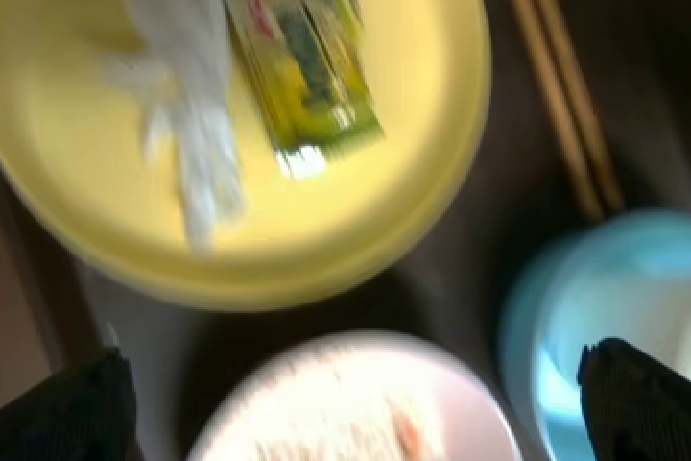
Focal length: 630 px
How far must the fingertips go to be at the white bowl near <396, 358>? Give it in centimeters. Close to 12.6 centimeters.
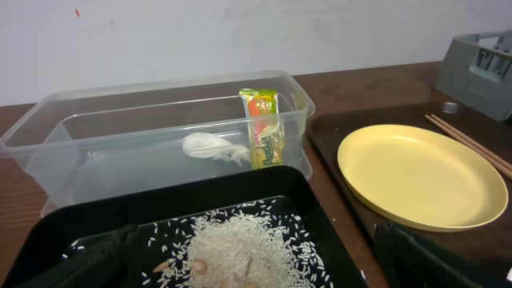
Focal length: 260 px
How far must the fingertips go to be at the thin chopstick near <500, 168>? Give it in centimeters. Close to 39.1 centimeters.
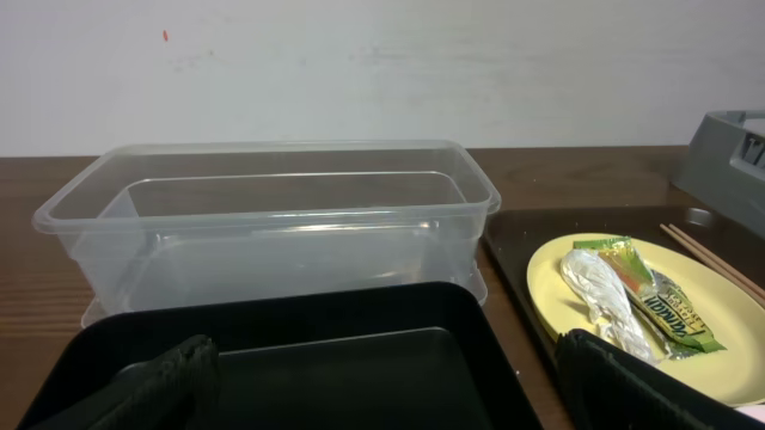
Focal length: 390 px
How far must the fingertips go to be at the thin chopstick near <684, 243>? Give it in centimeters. Close to 44.5 centimeters.
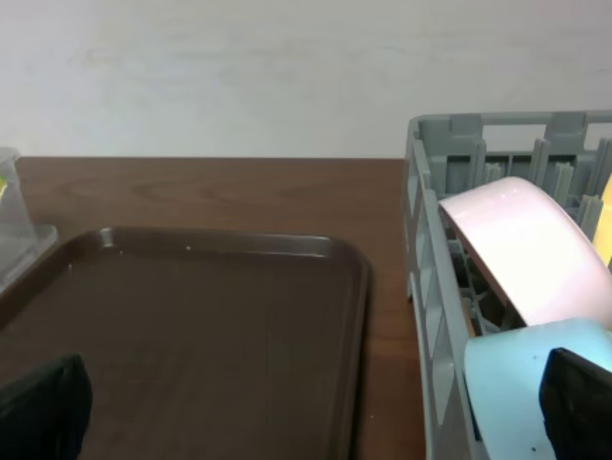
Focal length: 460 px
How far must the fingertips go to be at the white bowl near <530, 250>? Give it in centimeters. Close to 17.1 centimeters.
